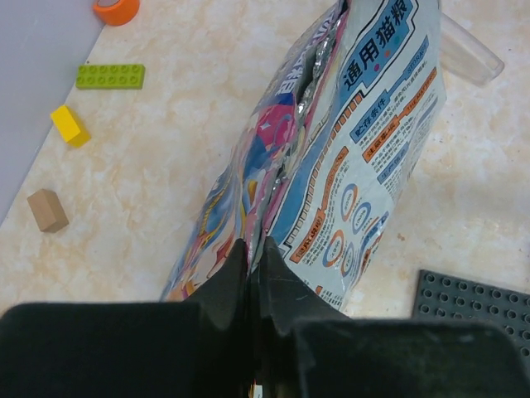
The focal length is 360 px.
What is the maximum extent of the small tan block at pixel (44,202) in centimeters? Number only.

5.6

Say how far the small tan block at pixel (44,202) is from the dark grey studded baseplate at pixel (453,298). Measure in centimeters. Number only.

48.9

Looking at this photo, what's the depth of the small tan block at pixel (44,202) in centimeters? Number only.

44.8

